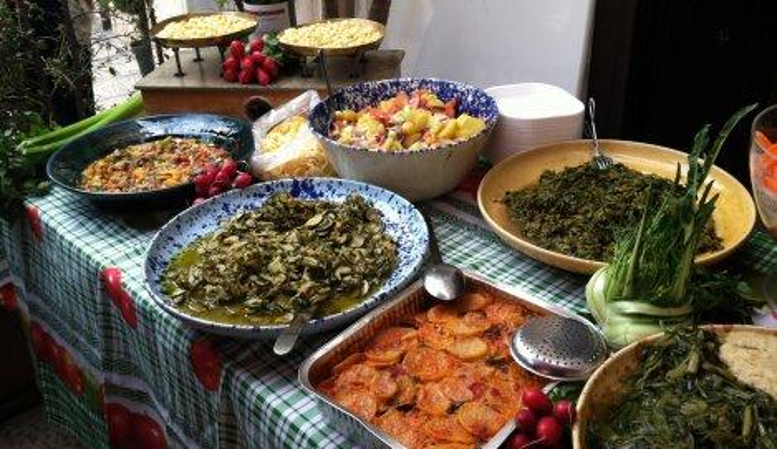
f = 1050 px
Question: What's the distance between the wooden stand @ (x=236, y=95) and the blue and white ceramic bowl @ (x=297, y=188), in centimetres?
Answer: 43 cm

Question: Is the spot at (x=464, y=371) less than 50 cm out from the lens? (Y/N)
Answer: N

Question: The wooden stand @ (x=236, y=95) further away than the bowl of cooked greens @ (x=284, y=255)? (Y/N)
Answer: Y

Question: If I'm looking through this camera, how far away is the blue and white ceramic bowl @ (x=297, y=188), in centimetres?
Answer: 157 cm

Question: At what distance from the camera does the spot at (x=421, y=251) appear, in centimetres?
Answer: 140 cm

Question: Next: the spot at (x=415, y=343) or the spot at (x=5, y=19), which is closer to the camera?
Answer: The spot at (x=415, y=343)

